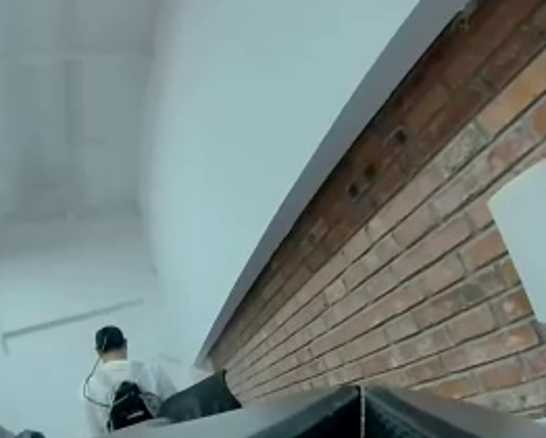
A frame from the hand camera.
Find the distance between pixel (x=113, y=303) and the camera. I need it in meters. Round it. 2.83 meters
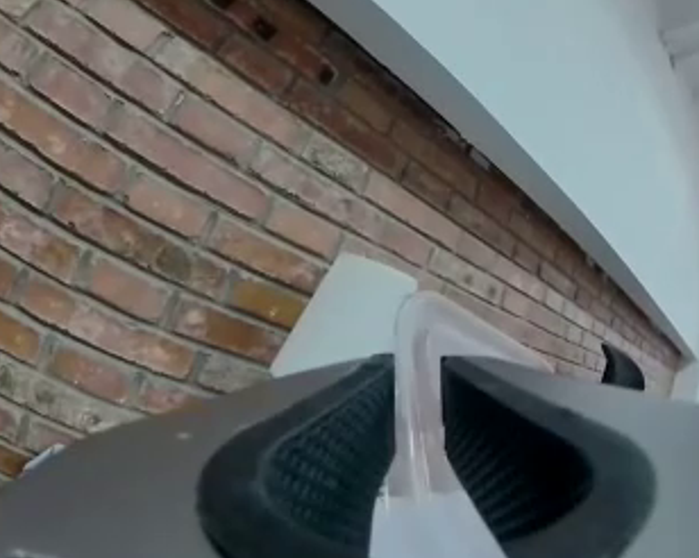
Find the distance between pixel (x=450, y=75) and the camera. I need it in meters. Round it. 0.43 meters
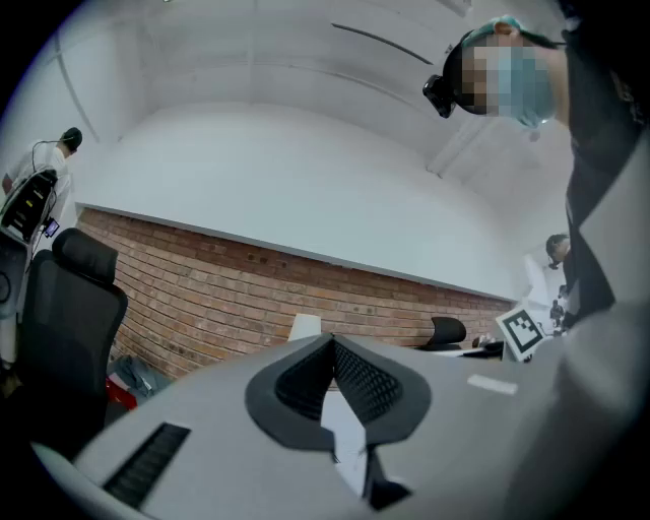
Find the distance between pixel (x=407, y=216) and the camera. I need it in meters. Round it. 1.04 meters
